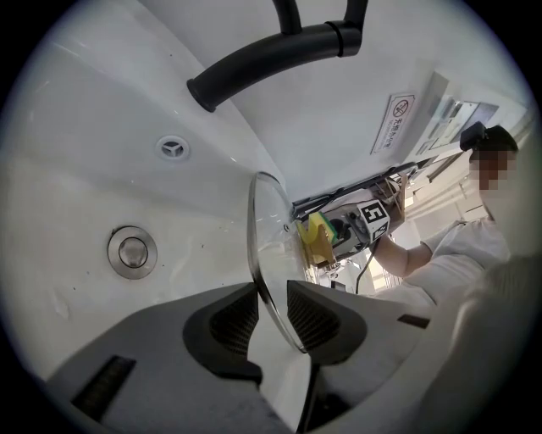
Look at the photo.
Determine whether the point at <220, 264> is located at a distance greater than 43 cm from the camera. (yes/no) No
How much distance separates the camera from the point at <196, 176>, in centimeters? Maybe 13.4 cm.
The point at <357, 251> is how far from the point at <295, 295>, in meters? Just about 0.322 m.
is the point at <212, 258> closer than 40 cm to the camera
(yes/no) Yes
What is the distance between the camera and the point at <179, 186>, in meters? Looks like 0.133 m.
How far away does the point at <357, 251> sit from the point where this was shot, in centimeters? It's about 31.4 cm away.
